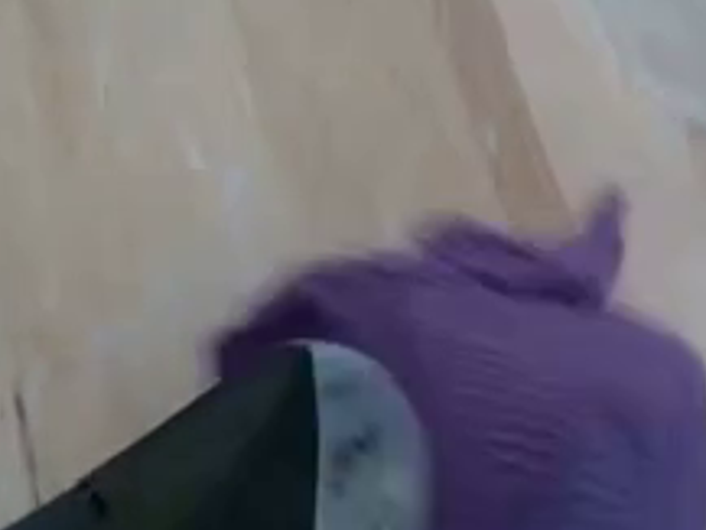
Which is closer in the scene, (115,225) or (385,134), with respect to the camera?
(115,225)

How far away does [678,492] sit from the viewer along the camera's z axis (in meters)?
0.123

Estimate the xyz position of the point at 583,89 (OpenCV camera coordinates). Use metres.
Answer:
(0.048, -0.037, 0.217)

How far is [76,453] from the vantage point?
0.143 metres

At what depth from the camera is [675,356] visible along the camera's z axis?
0.421ft

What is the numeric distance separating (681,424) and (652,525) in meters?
0.012

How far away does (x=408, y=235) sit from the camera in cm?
18.1

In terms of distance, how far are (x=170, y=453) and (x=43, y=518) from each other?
11mm

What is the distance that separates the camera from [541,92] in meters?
0.210

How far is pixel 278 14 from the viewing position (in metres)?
0.189

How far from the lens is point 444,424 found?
0.109 m

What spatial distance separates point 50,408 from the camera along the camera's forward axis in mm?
144

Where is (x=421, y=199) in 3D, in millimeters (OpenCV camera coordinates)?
(12, -11, 186)

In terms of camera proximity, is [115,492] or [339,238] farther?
[339,238]

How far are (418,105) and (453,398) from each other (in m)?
0.095

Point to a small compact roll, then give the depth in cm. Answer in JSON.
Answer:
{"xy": [505, 486], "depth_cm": 10.9}

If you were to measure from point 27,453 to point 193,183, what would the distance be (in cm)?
4.9

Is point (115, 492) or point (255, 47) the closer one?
point (115, 492)
